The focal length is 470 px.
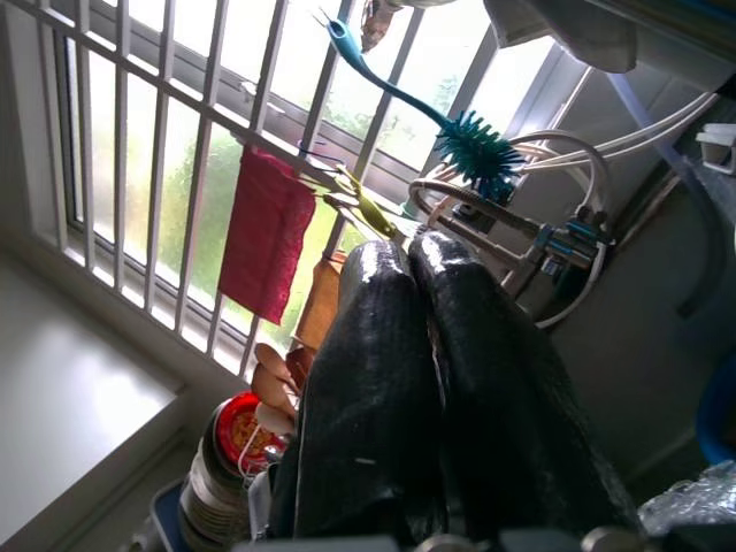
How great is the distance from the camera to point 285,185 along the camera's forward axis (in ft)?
2.44

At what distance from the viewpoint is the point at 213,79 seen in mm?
732

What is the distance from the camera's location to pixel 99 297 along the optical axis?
1034 millimetres

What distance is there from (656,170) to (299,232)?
0.51m

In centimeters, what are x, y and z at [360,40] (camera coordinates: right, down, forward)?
(-0.4, -28.9, 58.2)

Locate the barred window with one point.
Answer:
[174, 150]

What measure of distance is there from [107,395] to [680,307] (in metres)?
1.00

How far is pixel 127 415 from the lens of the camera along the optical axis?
92.0cm

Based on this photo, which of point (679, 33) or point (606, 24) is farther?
point (606, 24)

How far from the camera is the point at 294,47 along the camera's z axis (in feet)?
2.27

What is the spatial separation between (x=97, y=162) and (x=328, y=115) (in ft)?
1.81

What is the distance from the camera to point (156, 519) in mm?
917

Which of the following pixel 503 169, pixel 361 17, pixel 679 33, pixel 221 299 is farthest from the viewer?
pixel 221 299

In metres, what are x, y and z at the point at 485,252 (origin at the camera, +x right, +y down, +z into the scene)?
(0.166, -0.021, 0.620)

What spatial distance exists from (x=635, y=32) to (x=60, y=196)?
1104mm

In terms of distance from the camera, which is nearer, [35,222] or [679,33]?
[679,33]

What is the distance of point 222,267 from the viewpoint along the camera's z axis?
0.86 m

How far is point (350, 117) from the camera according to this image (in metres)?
0.70
